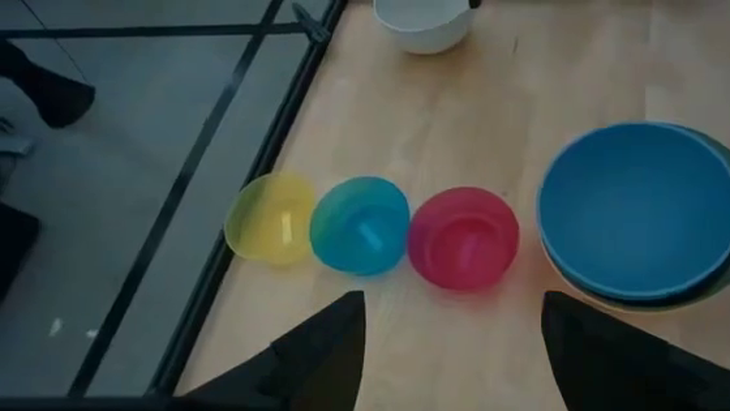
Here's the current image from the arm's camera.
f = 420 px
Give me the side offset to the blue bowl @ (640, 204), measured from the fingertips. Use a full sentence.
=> For the fingers to line up with the blue bowl @ (640, 204), the hand should shift 185 millimeters to the right.
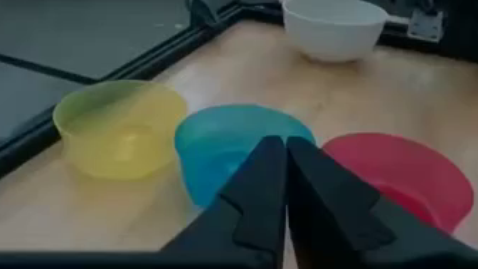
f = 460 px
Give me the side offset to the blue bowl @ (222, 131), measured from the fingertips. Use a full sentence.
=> For the fingers to line up with the blue bowl @ (222, 131), the hand should shift 34 millimeters to the left.
